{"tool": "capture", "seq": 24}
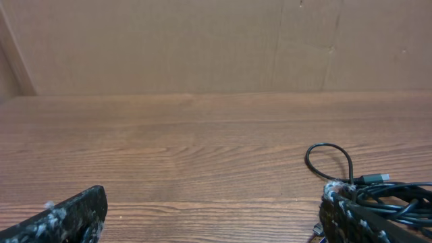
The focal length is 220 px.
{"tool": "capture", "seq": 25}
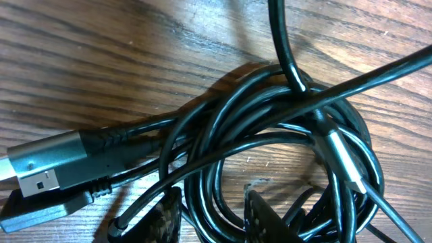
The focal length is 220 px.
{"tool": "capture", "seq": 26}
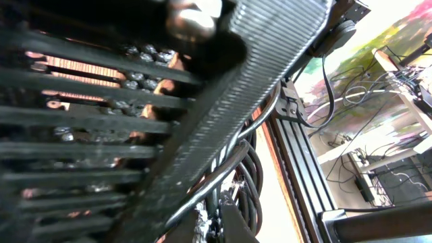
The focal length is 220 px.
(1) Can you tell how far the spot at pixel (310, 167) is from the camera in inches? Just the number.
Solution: 11.4
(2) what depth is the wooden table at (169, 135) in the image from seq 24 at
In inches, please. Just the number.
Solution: 17.1
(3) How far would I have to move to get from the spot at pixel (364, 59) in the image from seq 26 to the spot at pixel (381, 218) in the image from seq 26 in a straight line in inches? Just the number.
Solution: 53.6
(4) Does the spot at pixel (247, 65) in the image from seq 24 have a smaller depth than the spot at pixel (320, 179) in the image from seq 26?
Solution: no
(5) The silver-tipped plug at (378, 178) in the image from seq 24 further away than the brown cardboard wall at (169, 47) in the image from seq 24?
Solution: no
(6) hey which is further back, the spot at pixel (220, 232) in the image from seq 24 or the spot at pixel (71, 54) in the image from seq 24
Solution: spot at pixel (71, 54) in the image from seq 24
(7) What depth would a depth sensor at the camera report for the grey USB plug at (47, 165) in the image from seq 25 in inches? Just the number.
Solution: 2.9
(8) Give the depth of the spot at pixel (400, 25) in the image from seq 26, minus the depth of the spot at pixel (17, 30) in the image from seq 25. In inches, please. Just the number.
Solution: 41.8
